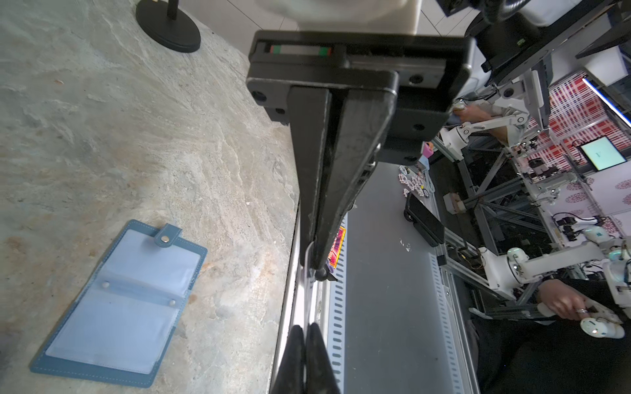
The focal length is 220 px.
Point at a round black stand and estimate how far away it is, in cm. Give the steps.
Pixel: (167, 25)
Edge pixels: (140, 26), (196, 26)
Span in pixels = 196 − 140 = 56 px
Real span ≈ 10.7 cm
Depth = focal length × real span ÷ span in pixels = 220 × 10.7 ÷ 56 = 42.0 cm
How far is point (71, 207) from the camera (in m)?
0.266
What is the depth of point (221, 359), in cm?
29.1
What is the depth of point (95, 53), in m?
0.355
